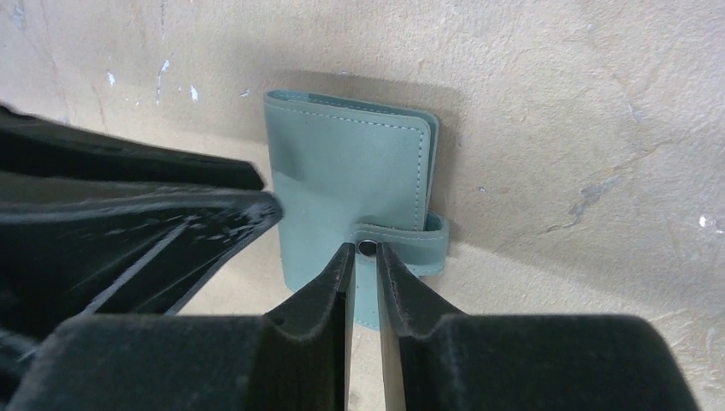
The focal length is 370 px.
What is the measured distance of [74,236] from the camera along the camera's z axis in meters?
0.104

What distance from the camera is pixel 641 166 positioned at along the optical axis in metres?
0.114

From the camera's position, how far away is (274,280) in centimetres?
23.1

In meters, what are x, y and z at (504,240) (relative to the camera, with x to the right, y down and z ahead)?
(0.053, 0.011, 0.146)

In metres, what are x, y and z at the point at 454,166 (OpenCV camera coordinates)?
(0.033, -0.017, 0.143)

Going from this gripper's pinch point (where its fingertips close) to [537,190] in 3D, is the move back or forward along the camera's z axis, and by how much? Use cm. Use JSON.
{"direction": "back", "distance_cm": 1.8}

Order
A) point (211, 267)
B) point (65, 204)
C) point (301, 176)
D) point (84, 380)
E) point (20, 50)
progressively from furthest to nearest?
point (20, 50) > point (301, 176) > point (211, 267) > point (65, 204) > point (84, 380)

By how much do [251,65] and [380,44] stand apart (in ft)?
0.213

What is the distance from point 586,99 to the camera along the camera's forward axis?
11.3cm

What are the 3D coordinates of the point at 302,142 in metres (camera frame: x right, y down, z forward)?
(-0.027, -0.028, 0.149)

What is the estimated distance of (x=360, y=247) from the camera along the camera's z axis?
6.06 inches

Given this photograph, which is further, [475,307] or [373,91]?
[475,307]

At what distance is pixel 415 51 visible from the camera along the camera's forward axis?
0.429ft

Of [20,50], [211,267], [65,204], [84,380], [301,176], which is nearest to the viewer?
[84,380]

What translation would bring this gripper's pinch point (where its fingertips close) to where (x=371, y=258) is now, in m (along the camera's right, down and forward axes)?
(0.002, 0.004, 0.005)

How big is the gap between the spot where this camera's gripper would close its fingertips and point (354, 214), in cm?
1.6

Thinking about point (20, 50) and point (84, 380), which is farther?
point (20, 50)

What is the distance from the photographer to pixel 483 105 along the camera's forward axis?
128 millimetres

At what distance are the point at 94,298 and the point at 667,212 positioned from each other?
18.0cm

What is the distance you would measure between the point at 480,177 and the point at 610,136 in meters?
0.043

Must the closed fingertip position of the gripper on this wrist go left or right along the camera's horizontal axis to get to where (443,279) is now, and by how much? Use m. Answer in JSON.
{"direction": "right", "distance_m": 0.035}

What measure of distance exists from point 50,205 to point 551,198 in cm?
14.9

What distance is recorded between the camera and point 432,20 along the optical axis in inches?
4.87

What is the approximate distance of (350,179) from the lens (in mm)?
147

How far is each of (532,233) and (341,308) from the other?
0.274ft

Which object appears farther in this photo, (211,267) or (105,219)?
(211,267)

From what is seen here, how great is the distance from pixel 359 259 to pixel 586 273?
8.7 centimetres
